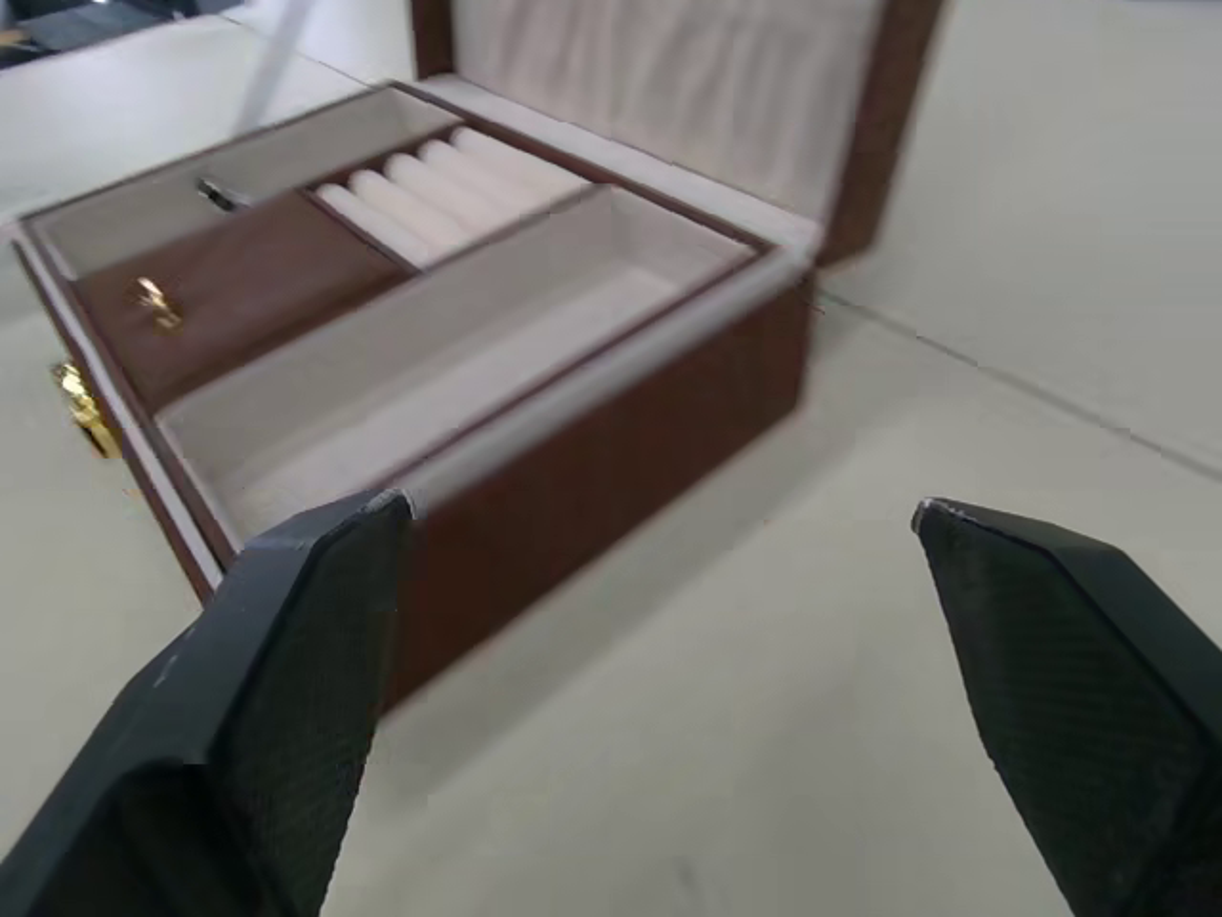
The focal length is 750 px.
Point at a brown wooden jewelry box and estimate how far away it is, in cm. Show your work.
Location: (545, 383)
Edges: (147, 496), (922, 62)
Size in the image = √((922 - 147)² + (496 - 62)²) = 888 px
True size ≈ 20.8 cm
Distance = focal length · true size / size in the image = 750 · 20.8 / 888 = 17.6 cm
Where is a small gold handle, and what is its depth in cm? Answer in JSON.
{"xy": [149, 297], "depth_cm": 21.0}
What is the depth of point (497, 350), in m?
0.22
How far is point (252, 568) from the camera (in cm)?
7.0
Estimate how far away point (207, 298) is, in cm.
20.7
